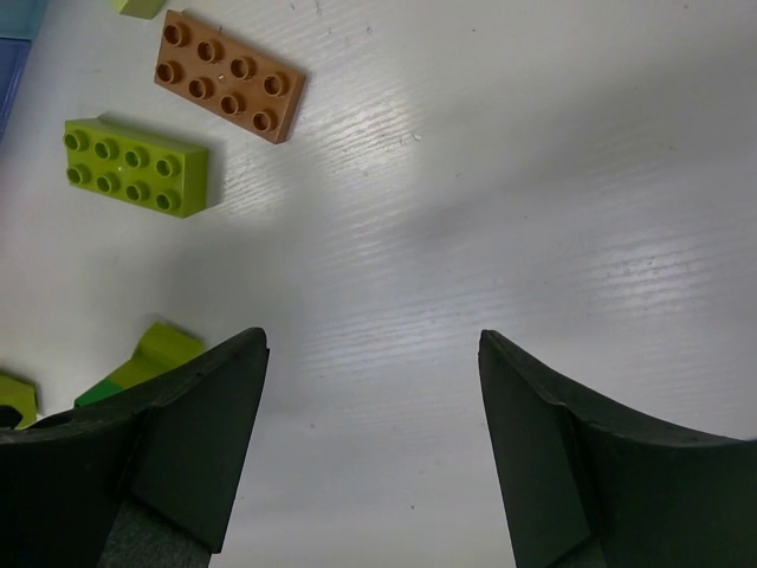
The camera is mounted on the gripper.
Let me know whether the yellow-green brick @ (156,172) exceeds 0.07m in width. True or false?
False
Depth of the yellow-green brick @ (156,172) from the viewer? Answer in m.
About 0.210m
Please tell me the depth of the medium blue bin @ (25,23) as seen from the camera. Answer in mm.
About 217mm
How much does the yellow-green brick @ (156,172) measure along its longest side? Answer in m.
About 0.066m
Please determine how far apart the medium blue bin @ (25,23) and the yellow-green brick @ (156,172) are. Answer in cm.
About 9.7cm
